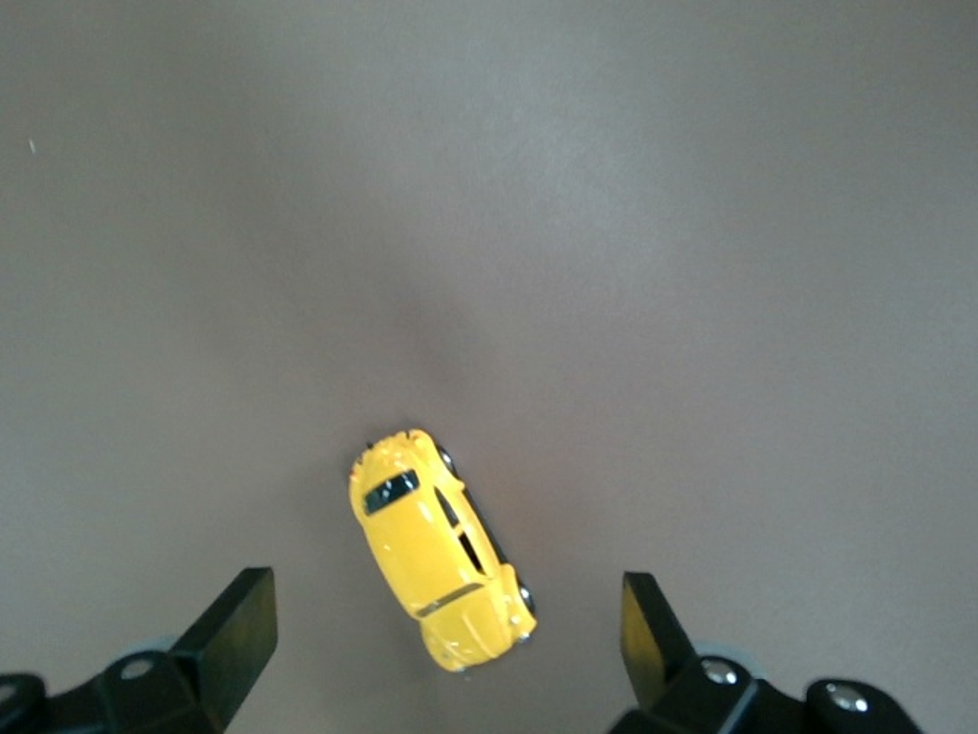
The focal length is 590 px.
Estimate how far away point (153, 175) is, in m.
0.284
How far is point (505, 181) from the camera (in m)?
0.271
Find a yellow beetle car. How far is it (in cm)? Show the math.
Position in the image: (446, 569)
Opposite edges: (375, 445), (498, 654)
Apparent size = sqrt((498 - 375)**2 + (654 - 445)**2) = 243 px
Physical size ~ 10.2 cm
Distance = focal length * physical size / apparent size = 590 * 10.2 / 243 = 24.8 cm
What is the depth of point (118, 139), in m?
0.286
